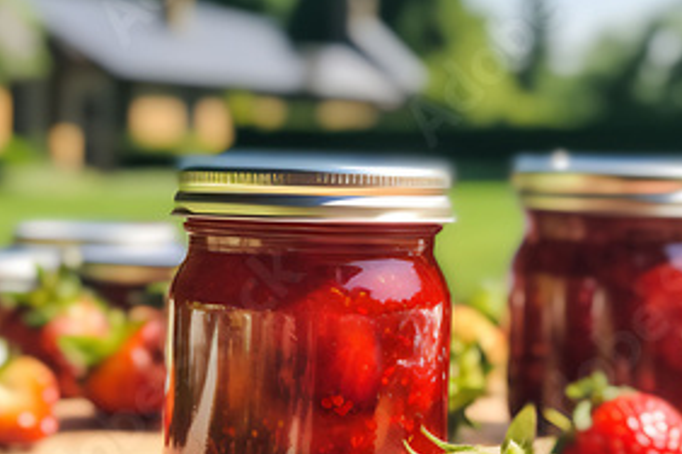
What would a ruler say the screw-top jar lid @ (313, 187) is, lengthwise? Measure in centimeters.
around 6.7 cm
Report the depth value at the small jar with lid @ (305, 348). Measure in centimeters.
around 48.9 cm
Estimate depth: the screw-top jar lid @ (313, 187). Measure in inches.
around 19.4 in
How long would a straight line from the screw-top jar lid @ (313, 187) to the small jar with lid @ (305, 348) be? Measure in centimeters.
around 4.0 cm
